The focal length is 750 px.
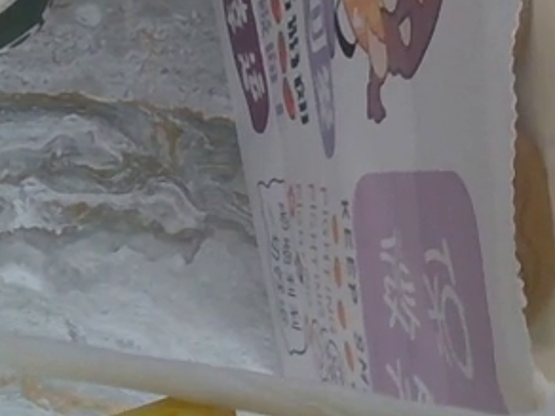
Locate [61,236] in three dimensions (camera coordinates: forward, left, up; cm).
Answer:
(33.5, 9.0, -1.1)

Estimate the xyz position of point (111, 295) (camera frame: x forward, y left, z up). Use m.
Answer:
(0.338, 0.070, -0.037)

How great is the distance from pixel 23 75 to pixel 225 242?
0.366 ft

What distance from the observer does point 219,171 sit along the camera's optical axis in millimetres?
344

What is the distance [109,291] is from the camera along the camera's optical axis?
0.338m

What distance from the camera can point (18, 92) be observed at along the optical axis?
33.0 centimetres

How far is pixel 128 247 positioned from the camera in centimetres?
33.9

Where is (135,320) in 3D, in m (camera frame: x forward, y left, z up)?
(0.340, 0.060, -0.048)

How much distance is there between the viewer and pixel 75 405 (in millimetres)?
337

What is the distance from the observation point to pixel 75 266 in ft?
1.102

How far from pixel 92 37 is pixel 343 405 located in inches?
11.01

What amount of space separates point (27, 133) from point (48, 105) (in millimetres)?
15

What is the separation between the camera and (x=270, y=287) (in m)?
0.331

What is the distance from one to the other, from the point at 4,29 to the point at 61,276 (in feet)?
0.377

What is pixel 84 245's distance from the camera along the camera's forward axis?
336mm

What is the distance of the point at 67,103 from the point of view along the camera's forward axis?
333 millimetres
